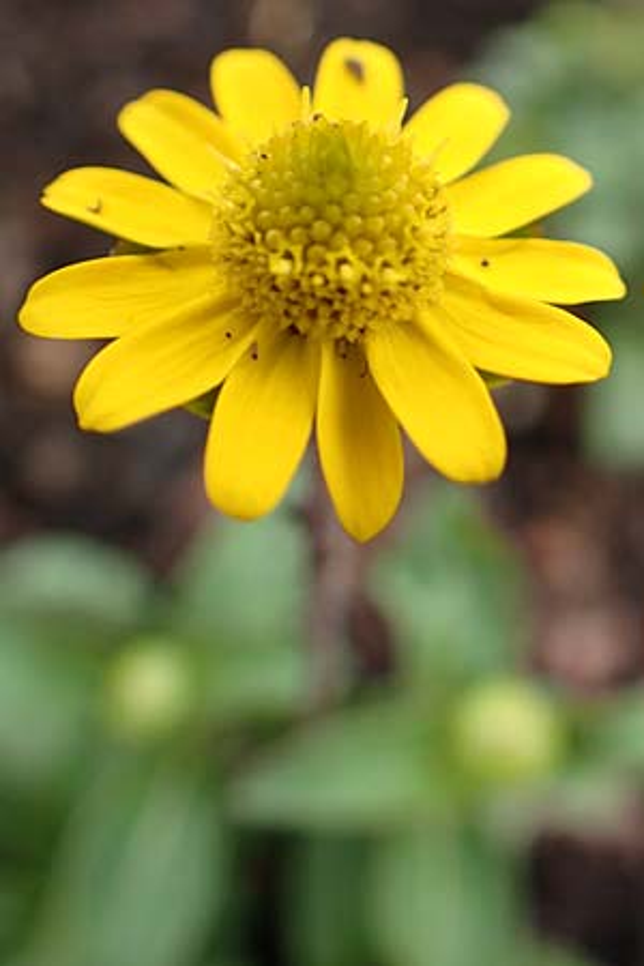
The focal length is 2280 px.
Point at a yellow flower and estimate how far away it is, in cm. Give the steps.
Pixel: (323, 280)
Edge pixels: (48, 275), (623, 293)
Size in the image = sqrt((623 - 48)^2 + (293 - 275)^2) = 575 px
Real size: about 2.0 cm
Depth = focal length * real size / size in the image = 2280 * 2.0 / 575 = 7.9 cm
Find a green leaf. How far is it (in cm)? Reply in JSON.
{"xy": [344, 773], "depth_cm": 10.6}
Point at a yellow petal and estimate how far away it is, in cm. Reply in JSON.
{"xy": [357, 445], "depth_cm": 7.8}
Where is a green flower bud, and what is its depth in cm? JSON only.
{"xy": [507, 733], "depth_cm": 10.7}
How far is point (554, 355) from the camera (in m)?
0.078
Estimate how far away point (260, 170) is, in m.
0.080
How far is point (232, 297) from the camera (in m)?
0.081
